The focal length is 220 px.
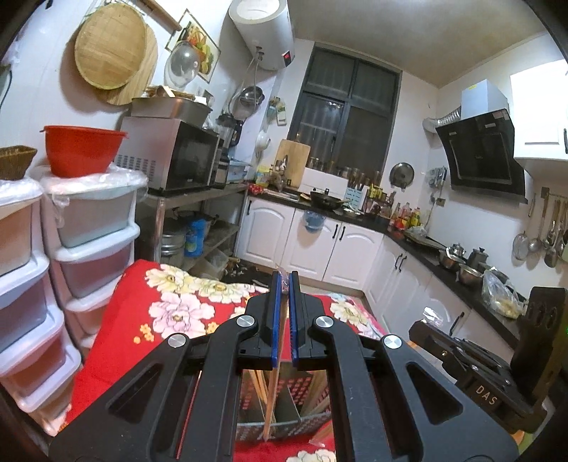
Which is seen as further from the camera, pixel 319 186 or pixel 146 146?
pixel 319 186

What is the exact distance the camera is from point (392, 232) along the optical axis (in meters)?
1.69

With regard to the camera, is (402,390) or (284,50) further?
(284,50)

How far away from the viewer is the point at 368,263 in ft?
6.11

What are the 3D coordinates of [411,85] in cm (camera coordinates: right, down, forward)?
(159.5, -175.7, 194.0)

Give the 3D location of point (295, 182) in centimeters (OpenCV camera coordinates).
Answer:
(12.4, -47.2, 227.7)

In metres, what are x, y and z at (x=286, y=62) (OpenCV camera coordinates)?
(0.031, -1.532, 1.627)

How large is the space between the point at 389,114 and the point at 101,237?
9.185 feet

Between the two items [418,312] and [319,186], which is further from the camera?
[319,186]

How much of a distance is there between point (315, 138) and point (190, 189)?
186.4 centimetres

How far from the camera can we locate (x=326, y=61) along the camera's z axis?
2.09 meters

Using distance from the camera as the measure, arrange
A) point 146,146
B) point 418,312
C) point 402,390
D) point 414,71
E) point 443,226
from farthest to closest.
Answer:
1. point 414,71
2. point 443,226
3. point 418,312
4. point 146,146
5. point 402,390

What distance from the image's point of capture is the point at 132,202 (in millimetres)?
583

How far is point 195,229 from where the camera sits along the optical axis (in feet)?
3.40

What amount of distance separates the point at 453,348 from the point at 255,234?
1.82 metres

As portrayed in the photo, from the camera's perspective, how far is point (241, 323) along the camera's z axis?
0.08 m

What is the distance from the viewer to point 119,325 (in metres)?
0.35

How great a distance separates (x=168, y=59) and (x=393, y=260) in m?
1.97

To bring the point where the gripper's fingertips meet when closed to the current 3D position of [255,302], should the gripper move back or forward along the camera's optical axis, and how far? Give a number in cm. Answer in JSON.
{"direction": "back", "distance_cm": 3.8}

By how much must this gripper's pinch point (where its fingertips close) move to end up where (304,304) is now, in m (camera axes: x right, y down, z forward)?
(0.010, 0.000, -0.038)

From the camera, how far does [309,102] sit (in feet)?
7.45

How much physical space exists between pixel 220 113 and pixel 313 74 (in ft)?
4.54

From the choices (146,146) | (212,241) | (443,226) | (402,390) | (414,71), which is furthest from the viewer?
(414,71)

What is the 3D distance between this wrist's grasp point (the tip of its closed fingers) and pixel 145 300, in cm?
49.4

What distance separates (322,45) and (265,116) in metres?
1.29

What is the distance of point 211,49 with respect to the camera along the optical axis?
1.07m

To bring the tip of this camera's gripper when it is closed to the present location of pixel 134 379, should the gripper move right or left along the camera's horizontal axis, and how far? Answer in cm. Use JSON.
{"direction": "left", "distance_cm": 4.7}
